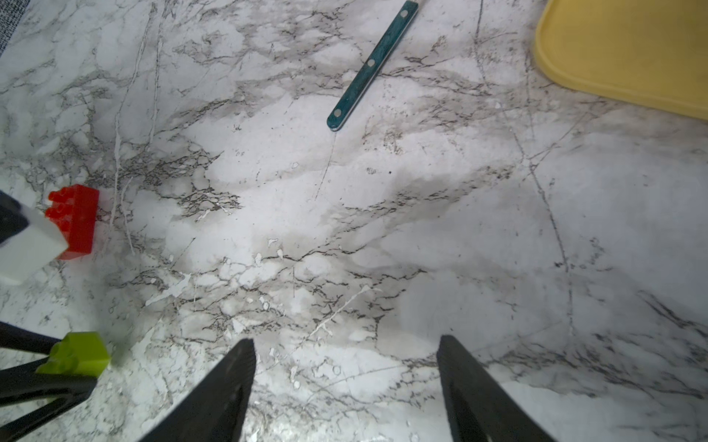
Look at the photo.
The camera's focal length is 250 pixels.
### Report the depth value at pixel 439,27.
around 201 millimeters

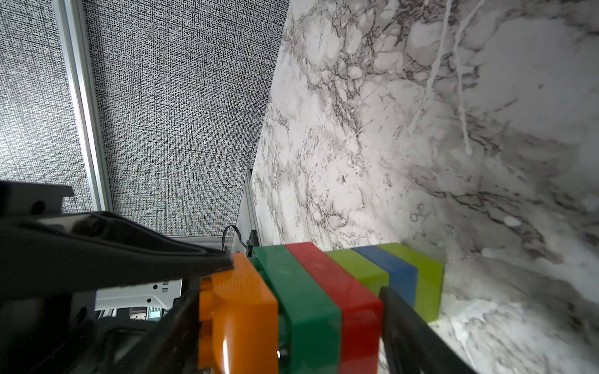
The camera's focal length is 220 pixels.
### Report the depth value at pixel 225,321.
around 70 millimeters

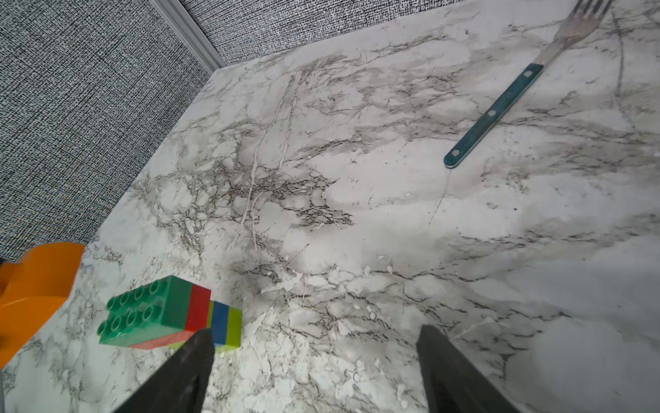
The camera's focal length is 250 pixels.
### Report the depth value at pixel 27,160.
around 444 millimeters

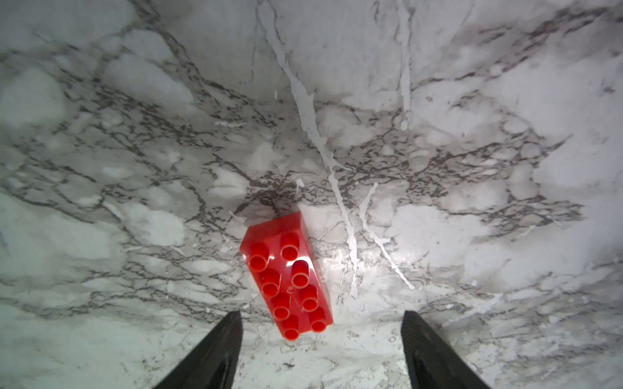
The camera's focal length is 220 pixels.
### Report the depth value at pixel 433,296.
around 151 millimeters

